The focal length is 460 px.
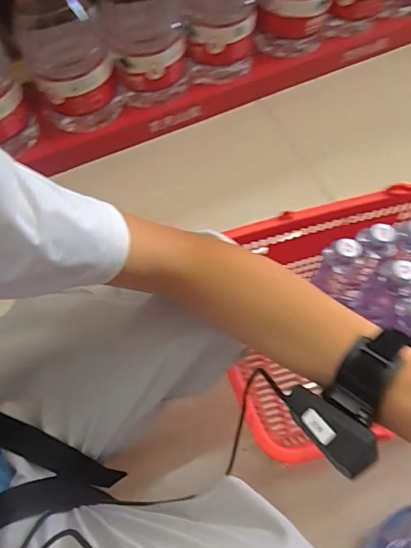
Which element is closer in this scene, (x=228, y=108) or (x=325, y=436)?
(x=325, y=436)

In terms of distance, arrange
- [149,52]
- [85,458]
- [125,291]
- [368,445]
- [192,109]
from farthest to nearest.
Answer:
[192,109] > [149,52] > [85,458] > [125,291] > [368,445]

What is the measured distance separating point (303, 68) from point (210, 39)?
29.2cm

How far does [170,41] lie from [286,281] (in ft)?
2.419

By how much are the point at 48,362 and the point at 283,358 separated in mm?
255

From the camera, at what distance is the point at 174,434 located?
2.562ft

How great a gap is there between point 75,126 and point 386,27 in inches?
31.46

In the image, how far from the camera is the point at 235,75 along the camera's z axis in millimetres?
1056

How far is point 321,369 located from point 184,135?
808 millimetres

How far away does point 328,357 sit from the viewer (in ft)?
1.146

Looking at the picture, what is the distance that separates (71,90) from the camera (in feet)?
2.909

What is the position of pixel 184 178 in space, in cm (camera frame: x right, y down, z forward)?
(-4.8, -21.4, 103.4)

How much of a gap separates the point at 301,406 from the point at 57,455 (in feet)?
0.994

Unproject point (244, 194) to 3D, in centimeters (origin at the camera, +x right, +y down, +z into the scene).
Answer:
(8.8, -17.9, 104.6)

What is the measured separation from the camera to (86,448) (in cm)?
52.6

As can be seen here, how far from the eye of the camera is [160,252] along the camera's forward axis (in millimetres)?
373

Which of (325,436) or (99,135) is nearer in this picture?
(325,436)

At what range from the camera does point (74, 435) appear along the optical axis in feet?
1.677

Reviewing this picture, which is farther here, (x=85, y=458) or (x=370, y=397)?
(x=85, y=458)

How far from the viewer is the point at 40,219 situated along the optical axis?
30.3cm

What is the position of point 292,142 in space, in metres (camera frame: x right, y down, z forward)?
(0.205, -0.310, 1.095)

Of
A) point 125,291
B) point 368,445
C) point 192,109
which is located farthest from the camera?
point 192,109

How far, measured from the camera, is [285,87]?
112.6cm
